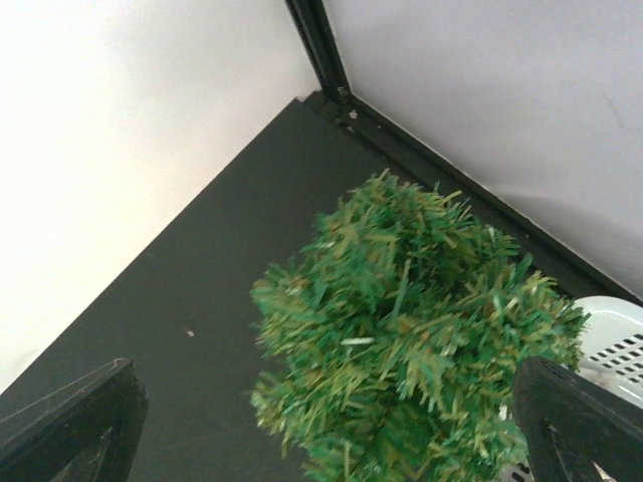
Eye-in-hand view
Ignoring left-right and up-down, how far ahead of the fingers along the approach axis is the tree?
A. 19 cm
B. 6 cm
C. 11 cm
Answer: B
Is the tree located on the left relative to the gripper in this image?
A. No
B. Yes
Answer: A
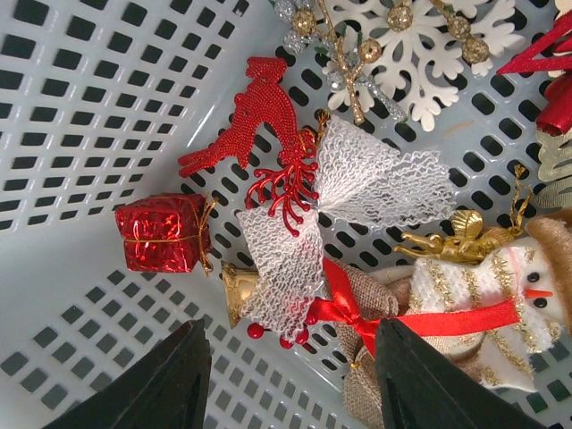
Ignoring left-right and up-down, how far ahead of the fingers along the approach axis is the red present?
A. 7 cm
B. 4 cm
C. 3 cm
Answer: A
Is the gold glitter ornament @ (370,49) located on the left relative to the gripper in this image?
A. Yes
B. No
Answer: B
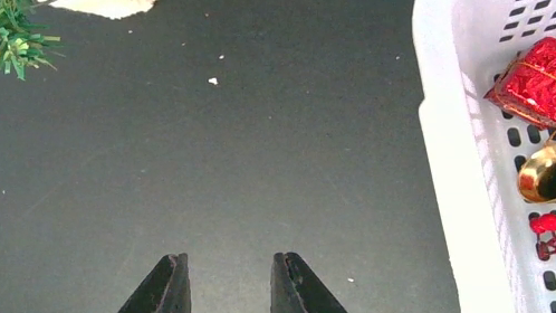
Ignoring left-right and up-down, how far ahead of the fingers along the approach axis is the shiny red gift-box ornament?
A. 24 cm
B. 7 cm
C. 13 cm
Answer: C
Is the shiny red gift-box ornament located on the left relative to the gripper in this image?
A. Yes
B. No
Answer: B
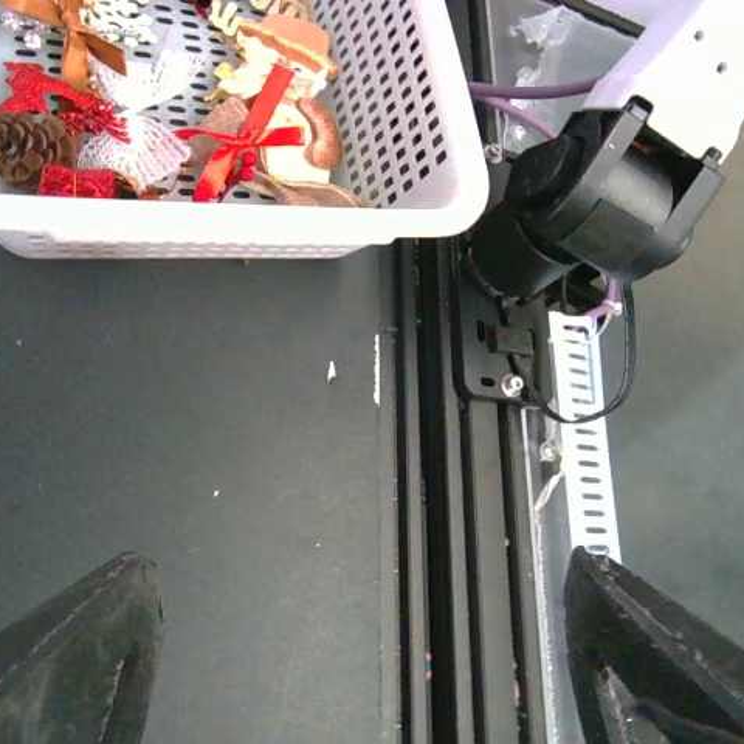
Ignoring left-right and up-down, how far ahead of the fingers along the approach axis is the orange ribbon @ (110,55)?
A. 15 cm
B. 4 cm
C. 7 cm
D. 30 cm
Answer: D
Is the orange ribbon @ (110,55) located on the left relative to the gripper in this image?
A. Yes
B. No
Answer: A
